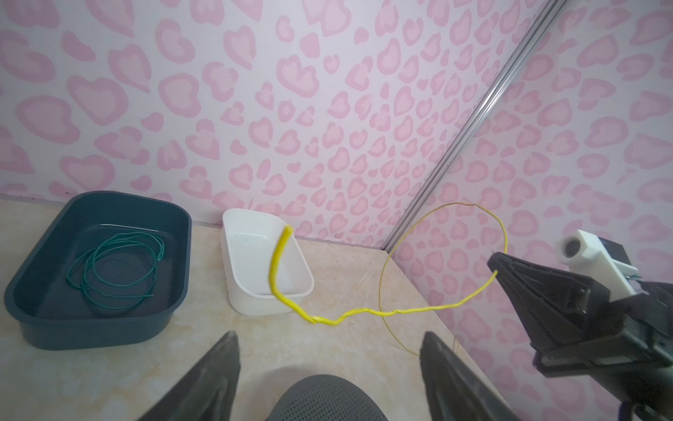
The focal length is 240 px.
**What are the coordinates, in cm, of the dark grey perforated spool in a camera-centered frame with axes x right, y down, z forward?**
(-0.4, 22.9, 30.8)

